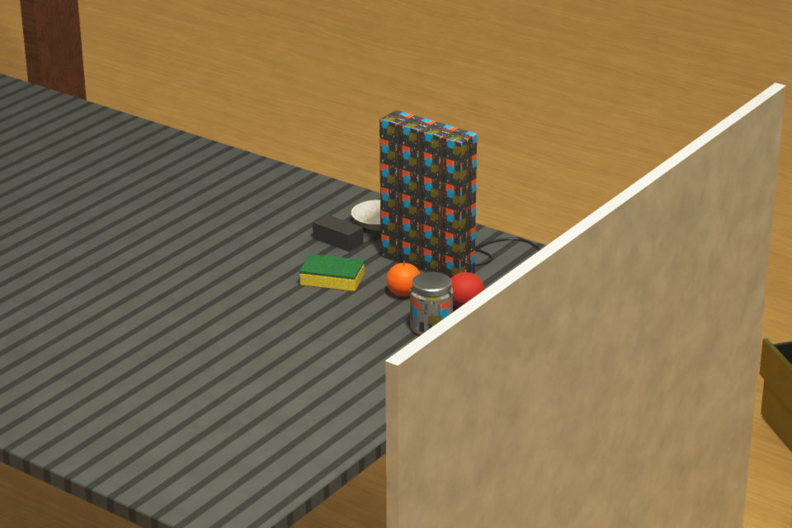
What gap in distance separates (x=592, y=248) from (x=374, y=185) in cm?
278.9

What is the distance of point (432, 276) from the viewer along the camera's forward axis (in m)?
3.50

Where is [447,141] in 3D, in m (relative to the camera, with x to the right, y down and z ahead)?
(0.095, -0.225, 3.567)

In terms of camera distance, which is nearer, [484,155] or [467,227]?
[467,227]

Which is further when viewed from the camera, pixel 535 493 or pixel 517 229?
pixel 517 229

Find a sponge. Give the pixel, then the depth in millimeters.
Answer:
(332, 272), 3661 millimeters

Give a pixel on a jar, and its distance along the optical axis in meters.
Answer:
[430, 300], 3.467 meters

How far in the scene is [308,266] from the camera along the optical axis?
144.96 inches

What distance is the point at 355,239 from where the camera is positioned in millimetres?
3807

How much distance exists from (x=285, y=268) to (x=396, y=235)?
0.22 m

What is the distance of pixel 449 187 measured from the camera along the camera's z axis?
360.8cm

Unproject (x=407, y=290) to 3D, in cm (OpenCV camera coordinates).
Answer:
(2.1, 5.0, 361.5)

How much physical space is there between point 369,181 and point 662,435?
247.3cm

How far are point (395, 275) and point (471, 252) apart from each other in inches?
6.70

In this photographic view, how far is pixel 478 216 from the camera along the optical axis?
217.02 inches

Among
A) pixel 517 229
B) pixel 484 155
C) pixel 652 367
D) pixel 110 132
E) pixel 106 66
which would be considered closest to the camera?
pixel 652 367

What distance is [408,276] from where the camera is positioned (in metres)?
3.61

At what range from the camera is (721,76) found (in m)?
6.41

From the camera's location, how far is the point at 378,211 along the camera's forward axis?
3934 mm
